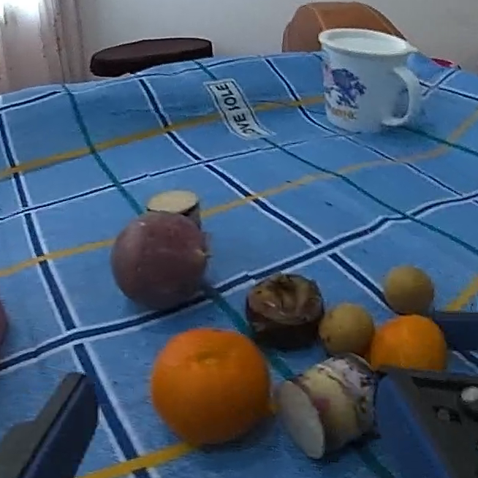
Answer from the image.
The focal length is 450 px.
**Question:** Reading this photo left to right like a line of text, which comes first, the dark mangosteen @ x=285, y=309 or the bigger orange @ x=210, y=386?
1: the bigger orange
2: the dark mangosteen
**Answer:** 1

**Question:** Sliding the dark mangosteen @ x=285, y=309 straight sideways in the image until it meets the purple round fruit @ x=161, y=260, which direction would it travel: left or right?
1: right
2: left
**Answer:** 2

